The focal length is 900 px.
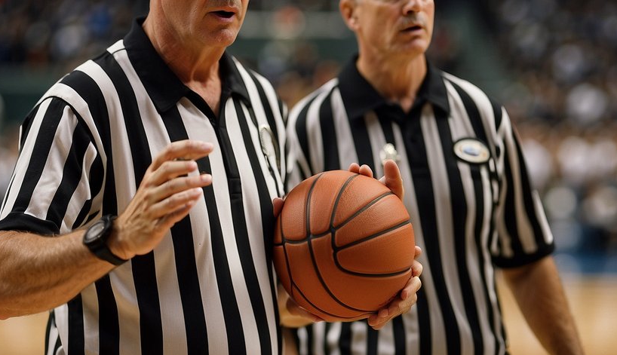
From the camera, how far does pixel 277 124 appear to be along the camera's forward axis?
2397 millimetres

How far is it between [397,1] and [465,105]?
14.9 inches

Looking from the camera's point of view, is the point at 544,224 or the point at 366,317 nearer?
the point at 366,317

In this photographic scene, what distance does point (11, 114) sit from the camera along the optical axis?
17.1 meters

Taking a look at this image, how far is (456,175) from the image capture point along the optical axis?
2582mm

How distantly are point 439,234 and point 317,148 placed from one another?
45cm

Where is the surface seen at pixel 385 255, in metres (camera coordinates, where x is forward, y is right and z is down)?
(2.05, 0.18, 0.18)

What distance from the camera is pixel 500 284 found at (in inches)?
420

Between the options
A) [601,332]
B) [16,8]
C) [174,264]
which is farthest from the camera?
[16,8]

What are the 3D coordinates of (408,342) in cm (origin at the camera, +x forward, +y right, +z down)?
(250, 28, 46)

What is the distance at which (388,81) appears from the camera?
9.04 feet

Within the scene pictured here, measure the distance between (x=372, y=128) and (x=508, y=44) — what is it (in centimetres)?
1689

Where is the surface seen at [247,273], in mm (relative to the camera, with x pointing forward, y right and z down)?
(2071, -140, 220)

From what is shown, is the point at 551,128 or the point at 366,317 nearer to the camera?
the point at 366,317

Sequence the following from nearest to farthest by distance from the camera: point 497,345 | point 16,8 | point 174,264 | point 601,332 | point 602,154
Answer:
point 174,264 → point 497,345 → point 601,332 → point 602,154 → point 16,8

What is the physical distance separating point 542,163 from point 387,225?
39.0 feet

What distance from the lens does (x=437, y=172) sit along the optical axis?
260cm

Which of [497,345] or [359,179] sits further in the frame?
[497,345]

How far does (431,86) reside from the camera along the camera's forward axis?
273 centimetres

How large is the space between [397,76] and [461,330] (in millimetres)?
795

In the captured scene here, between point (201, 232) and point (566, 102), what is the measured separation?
1478 centimetres

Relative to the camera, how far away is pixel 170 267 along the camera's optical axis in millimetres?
1974

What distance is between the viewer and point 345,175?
7.04ft
